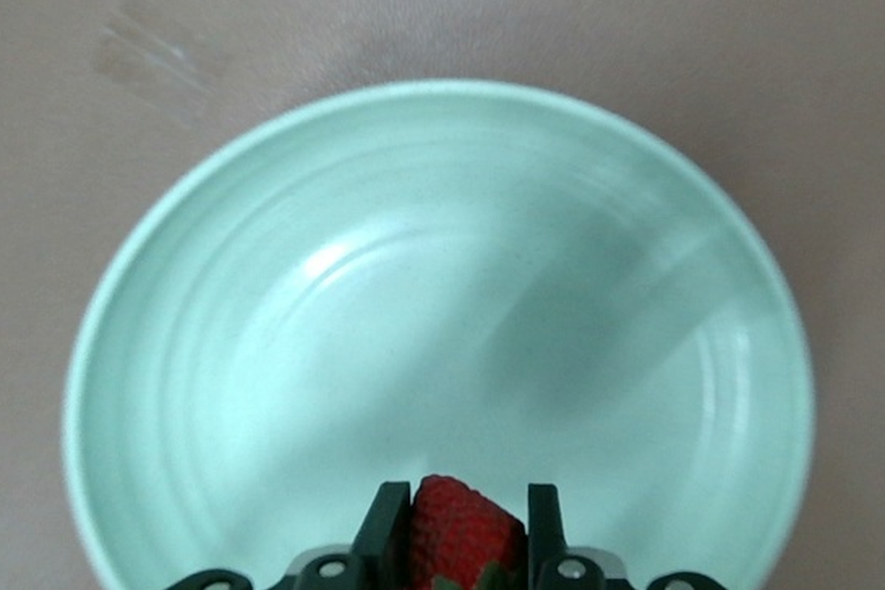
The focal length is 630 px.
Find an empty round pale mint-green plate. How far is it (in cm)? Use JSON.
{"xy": [193, 292], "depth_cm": 16.6}
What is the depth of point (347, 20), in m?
0.166
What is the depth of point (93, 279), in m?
0.175
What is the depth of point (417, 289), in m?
0.178
